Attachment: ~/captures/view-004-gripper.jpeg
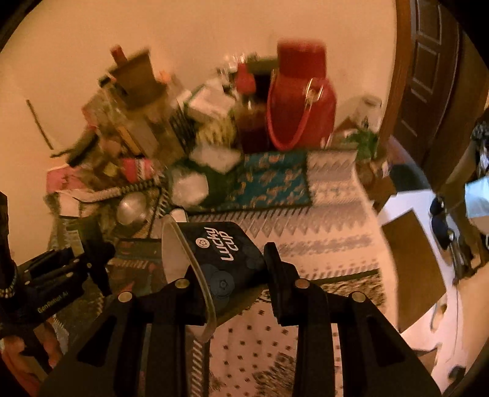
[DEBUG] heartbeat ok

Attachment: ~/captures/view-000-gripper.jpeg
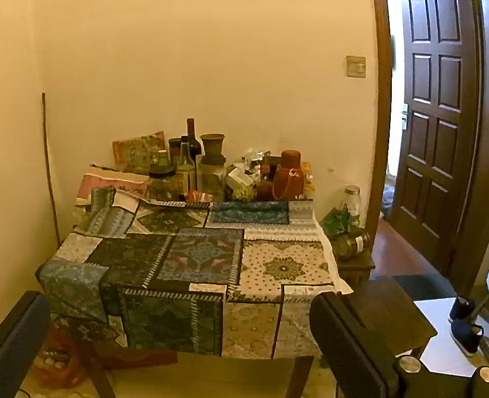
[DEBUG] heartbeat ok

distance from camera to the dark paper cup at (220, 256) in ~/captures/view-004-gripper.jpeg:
85 millimetres
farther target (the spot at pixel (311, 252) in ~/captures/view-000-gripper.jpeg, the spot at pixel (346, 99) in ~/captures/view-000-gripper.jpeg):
The spot at pixel (346, 99) in ~/captures/view-000-gripper.jpeg
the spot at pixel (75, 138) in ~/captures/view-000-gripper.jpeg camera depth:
1342 millimetres
